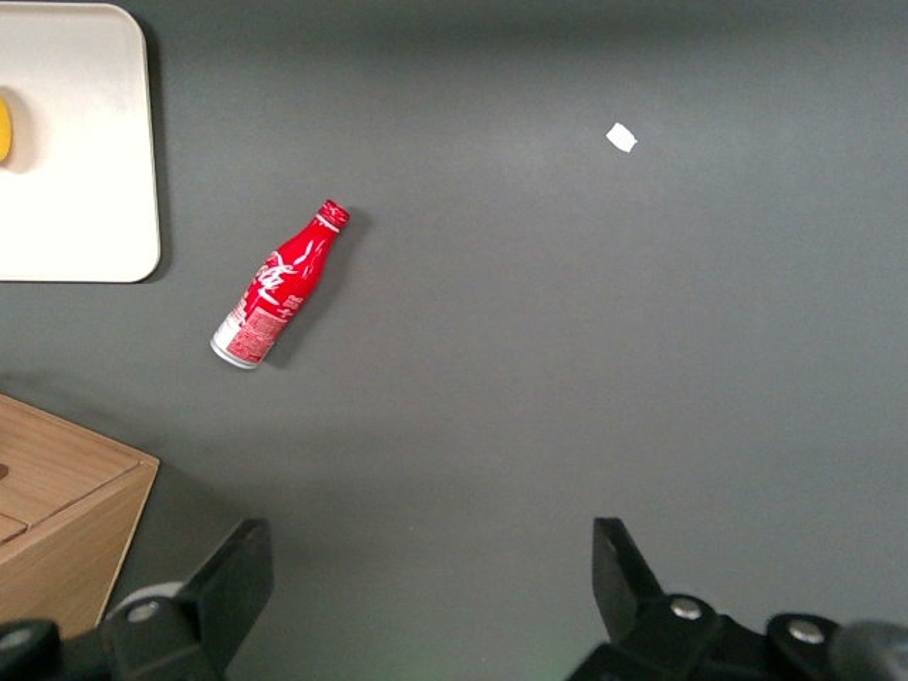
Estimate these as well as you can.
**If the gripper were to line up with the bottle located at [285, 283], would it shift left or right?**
left

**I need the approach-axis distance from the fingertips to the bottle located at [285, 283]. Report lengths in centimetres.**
37.4

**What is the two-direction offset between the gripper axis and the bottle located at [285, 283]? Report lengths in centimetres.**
left 15.8 and up 6.1

